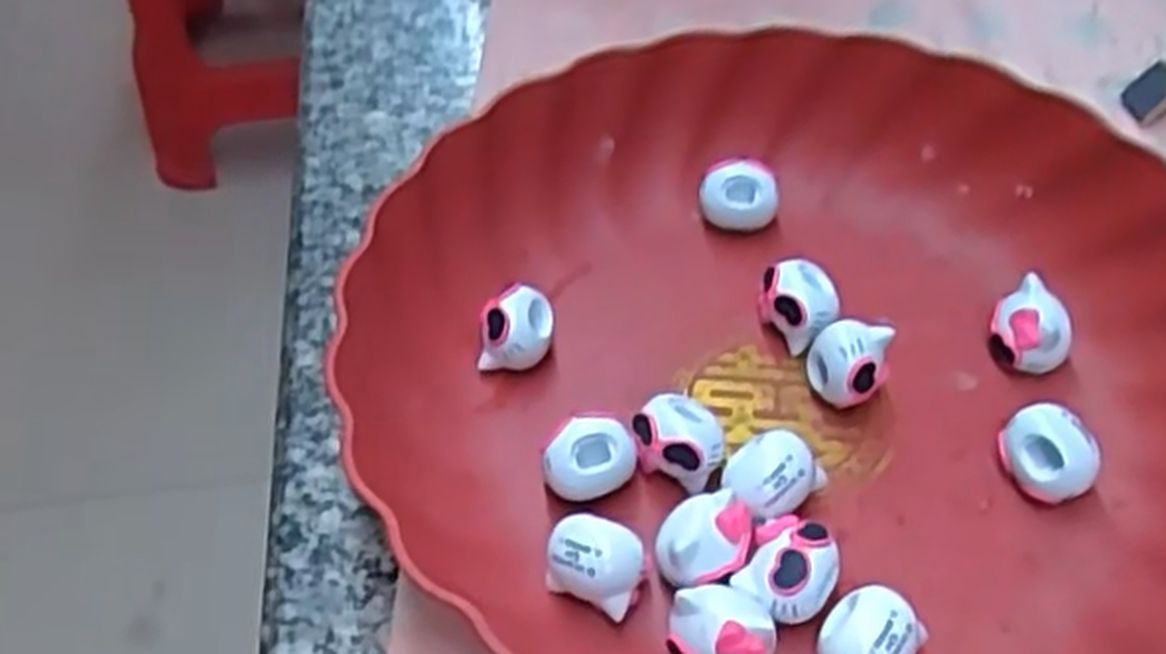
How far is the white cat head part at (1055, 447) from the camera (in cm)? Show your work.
Edges: (998, 452), (1100, 452)
Actual size ≈ 2.8 cm
Apparent size = 1100 − 998 = 102 px
Focal length ≈ 1170 px
Depth = focal length × actual size ÷ apparent size = 1170 × 2.8 ÷ 102 = 32.1 cm
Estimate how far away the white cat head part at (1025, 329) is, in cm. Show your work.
Edges: (1031, 271), (1031, 374)
Actual size ≈ 3.1 cm
Apparent size = 374 − 271 = 103 px
Depth = focal length × actual size ÷ apparent size = 1170 × 3.1 ÷ 103 = 35.2 cm
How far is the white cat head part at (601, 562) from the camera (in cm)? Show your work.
Edges: (548, 536), (641, 582)
Actual size ≈ 2.7 cm
Apparent size = √((641 − 548)² + (582 − 536)²) = 104 px
Depth = focal length × actual size ÷ apparent size = 1170 × 2.7 ÷ 104 = 30.4 cm
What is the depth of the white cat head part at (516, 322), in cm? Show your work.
Edges: (516, 284), (515, 371)
Actual size ≈ 2.7 cm
Apparent size = √((516 − 515)² + (371 − 284)²) = 87 px
Depth = focal length × actual size ÷ apparent size = 1170 × 2.7 ÷ 87 = 36.3 cm
